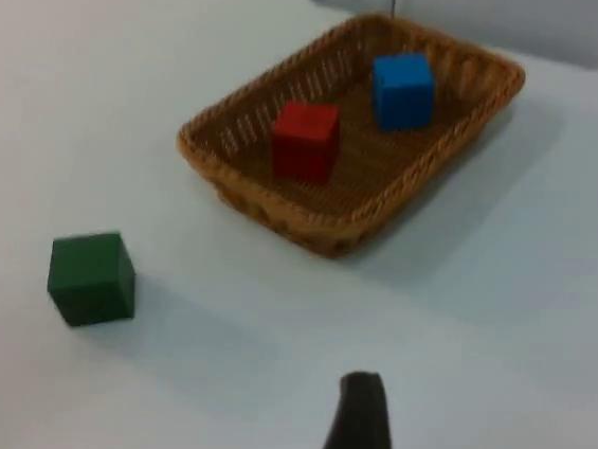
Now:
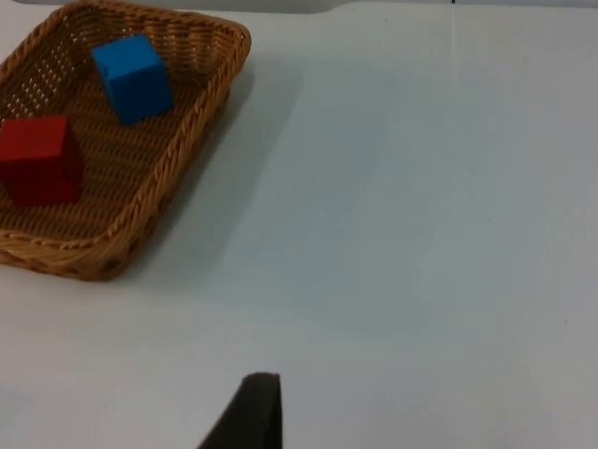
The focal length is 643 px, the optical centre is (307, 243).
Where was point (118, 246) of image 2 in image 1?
[355, 231]
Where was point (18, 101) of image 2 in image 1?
[299, 87]
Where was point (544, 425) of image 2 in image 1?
out of view
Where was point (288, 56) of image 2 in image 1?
[552, 104]
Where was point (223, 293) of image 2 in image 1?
[431, 305]
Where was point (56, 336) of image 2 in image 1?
[277, 292]
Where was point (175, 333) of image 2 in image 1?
[377, 324]
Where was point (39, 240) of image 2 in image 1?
[293, 206]
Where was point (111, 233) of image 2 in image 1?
[354, 218]
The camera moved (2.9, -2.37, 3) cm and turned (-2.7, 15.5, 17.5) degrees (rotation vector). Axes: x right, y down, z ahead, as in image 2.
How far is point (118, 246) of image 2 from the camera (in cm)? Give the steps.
In image 1: (355, 231)
Lens distortion: small
Corrected for the turn = (355, 231) rotated by (2.7, -15.5, -17.5) degrees = (171, 213)
Disparity in x = 171 - 118 = 53 px
Pixels from centre = 171 - 307 = -136 px
Depth = (focal length × move right - pixels from centre × move ahead) / disparity = (643 × 2.9 - (-136) × 3) / 53 = (1864.7 - (-408)) / 53 = 2272.7 / 53 = 42.9 cm
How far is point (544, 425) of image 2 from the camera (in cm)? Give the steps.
In image 1: out of view, so can't triangulate
Depth ≈ 40.4 cm
